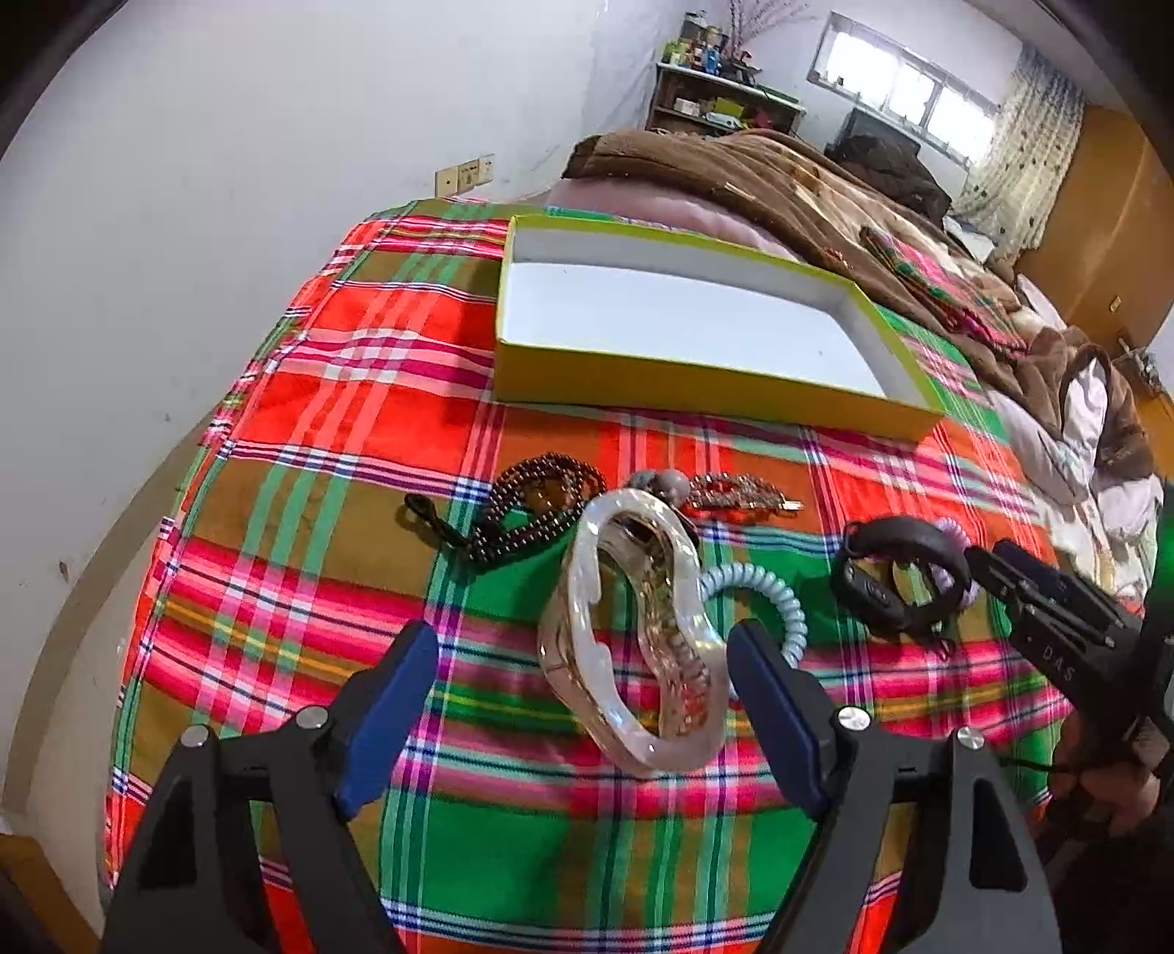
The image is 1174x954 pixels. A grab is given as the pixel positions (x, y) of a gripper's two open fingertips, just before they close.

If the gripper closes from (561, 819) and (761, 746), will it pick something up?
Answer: No

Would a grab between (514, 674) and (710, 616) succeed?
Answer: Yes

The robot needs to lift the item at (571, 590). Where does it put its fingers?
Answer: [[510, 640], [712, 633]]

